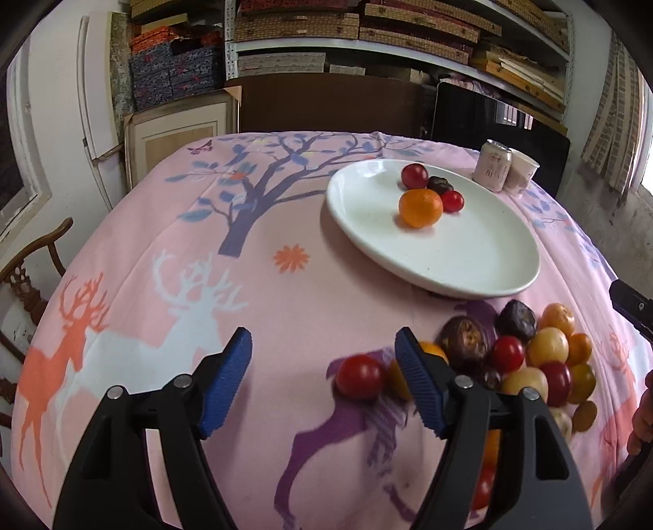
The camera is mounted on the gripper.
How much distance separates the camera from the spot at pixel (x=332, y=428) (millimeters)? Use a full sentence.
The range from the camera to the spot at pixel (x=332, y=428) is 126 mm.

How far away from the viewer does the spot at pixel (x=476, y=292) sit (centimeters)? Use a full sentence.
The spot at pixel (x=476, y=292) is at a depth of 15.6 cm.

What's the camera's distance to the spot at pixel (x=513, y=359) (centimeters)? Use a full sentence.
The camera is separated from the spot at pixel (x=513, y=359) by 13.2 cm.

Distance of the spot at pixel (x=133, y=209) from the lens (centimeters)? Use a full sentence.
The depth of the spot at pixel (x=133, y=209) is 26.4 cm.

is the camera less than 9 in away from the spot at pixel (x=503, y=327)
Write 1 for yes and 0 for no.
1

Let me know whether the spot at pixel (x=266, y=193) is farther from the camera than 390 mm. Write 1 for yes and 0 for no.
0

